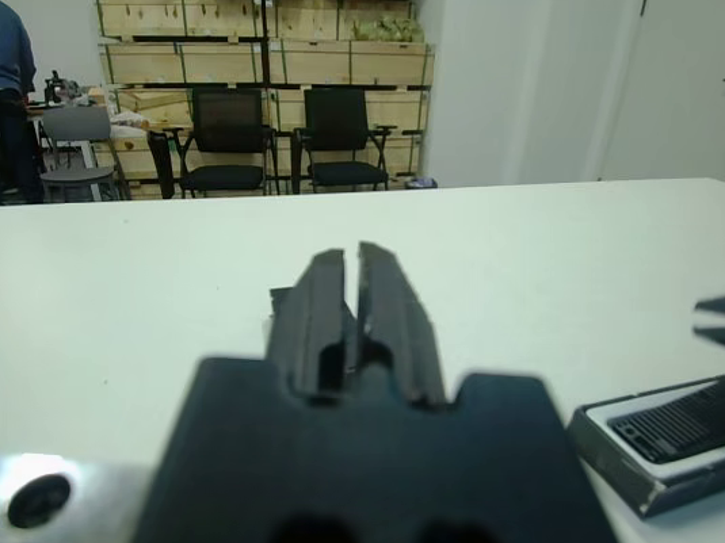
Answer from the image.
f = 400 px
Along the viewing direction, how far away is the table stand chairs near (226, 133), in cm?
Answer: Maybe 242.3 centimetres.
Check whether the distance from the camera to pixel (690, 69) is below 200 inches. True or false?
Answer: true
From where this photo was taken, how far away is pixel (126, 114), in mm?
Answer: Its depth is about 2583 millimetres.
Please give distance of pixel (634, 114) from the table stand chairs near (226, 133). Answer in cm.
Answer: 234.8 centimetres or so.
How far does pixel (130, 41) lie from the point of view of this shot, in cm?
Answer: Around 250.8 centimetres.
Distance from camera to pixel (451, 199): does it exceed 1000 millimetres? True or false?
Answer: false
